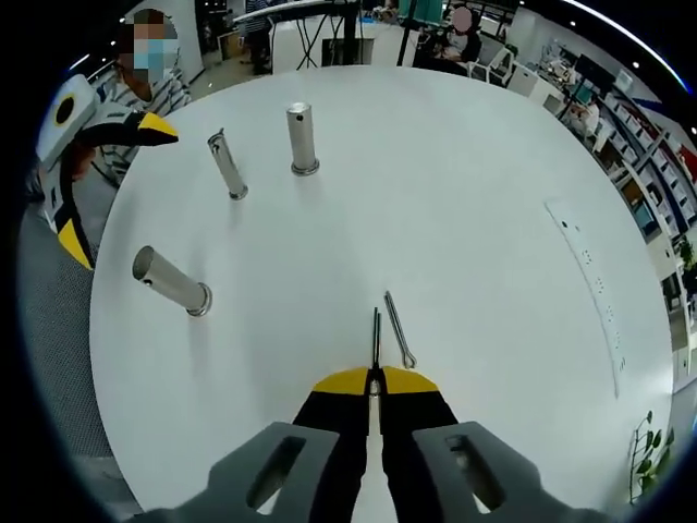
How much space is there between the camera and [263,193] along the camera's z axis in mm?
182

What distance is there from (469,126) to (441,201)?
7.52 inches

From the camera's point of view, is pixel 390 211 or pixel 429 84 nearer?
pixel 390 211

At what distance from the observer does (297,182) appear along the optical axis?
0.190 m

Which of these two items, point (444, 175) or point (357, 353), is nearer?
point (357, 353)

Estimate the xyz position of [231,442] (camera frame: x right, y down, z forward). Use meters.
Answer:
(-0.086, 0.115, 0.100)

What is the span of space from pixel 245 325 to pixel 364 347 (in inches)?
3.12

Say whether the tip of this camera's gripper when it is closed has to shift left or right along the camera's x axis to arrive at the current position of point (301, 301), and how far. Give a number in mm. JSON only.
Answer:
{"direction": "left", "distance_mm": 44}

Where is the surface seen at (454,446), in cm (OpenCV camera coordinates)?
(2.6, 5.0, 4.7)

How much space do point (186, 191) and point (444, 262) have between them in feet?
0.844

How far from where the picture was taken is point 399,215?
0.183 metres

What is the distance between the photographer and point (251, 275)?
0.150 metres

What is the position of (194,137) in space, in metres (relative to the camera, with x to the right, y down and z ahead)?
(-0.237, -0.182, 0.221)

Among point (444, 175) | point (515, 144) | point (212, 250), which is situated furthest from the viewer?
point (515, 144)

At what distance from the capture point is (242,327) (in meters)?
0.135

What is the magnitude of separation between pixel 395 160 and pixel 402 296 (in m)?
0.139

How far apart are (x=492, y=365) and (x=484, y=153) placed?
0.828 feet

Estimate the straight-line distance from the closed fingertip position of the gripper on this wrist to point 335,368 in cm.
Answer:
2.1

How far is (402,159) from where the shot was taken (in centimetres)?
21.4

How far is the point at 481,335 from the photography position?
0.146 m

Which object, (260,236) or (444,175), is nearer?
(260,236)

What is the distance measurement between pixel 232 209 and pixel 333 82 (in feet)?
0.997

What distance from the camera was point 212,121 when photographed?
0.783 ft

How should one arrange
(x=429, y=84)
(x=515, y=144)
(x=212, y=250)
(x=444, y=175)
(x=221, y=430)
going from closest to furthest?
(x=221, y=430) < (x=212, y=250) < (x=444, y=175) < (x=515, y=144) < (x=429, y=84)

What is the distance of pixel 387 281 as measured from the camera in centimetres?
15.8

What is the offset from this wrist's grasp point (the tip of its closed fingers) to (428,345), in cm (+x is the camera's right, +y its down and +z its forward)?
(3.9, -1.0, 1.6)

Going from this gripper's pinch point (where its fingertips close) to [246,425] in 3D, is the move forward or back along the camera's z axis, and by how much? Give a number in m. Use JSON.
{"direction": "back", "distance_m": 0.018}
